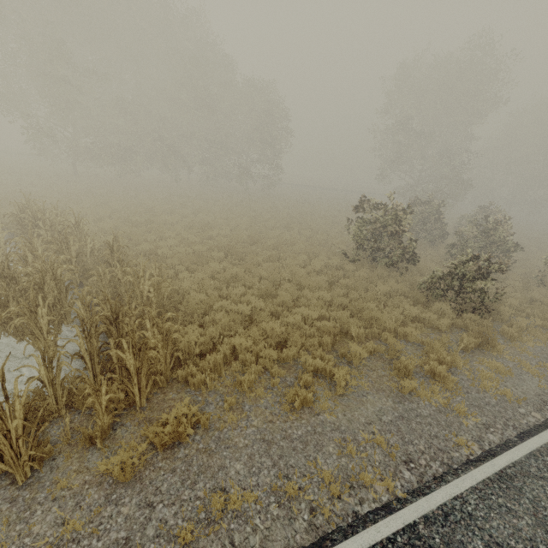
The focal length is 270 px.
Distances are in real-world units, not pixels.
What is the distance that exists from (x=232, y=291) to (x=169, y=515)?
633 centimetres

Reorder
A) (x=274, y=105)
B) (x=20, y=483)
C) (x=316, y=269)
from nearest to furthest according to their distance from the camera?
(x=20, y=483) < (x=316, y=269) < (x=274, y=105)

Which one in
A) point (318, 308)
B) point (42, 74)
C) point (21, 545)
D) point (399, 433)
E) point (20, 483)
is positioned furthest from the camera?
point (42, 74)

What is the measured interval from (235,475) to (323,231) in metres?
17.0

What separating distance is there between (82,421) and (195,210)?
1676cm

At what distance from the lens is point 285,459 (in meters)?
4.63

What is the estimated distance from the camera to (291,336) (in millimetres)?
7758

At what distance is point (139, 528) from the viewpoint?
3561mm

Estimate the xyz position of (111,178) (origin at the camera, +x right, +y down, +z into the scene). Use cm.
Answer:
(-1685, -991, 2845)

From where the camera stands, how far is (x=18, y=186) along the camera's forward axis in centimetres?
1928

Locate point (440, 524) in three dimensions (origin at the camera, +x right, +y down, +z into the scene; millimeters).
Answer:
(2366, 3558, 3893)

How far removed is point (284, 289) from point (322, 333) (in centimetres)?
262

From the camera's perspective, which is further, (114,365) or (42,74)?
(42,74)

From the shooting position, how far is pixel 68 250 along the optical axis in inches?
349

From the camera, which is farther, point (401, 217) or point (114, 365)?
point (401, 217)

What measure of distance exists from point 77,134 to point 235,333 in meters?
27.2

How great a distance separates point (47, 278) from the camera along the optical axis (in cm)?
667

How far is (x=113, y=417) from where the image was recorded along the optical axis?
14.7ft

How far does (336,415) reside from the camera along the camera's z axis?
5492 mm

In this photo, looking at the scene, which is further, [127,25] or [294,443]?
[127,25]

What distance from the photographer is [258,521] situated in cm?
378

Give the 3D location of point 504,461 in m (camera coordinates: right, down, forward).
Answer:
(4.16, 3.39, 4.94)
